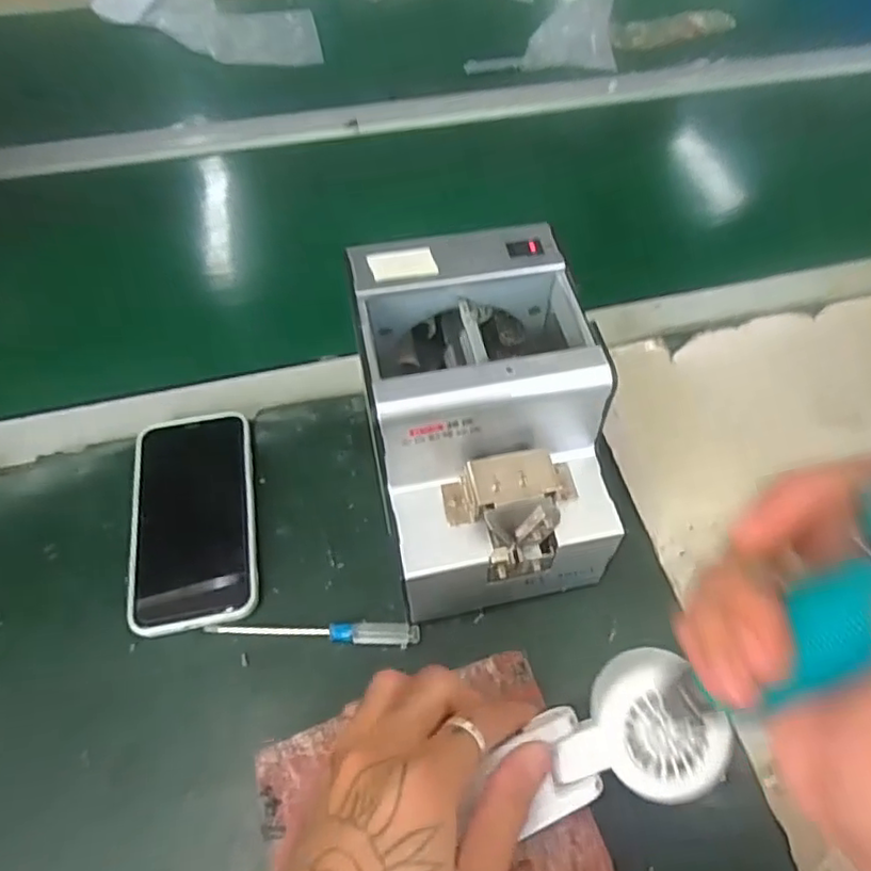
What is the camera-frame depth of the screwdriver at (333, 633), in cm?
40.0
